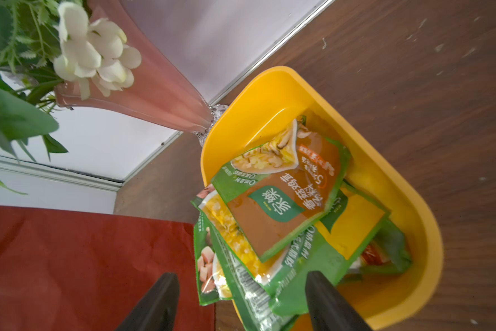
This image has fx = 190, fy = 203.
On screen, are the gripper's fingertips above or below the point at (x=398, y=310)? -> above
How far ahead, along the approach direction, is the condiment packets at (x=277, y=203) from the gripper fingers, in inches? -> 2.8
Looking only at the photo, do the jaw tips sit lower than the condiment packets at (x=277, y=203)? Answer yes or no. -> yes
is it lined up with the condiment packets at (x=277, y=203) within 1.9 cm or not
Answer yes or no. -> no
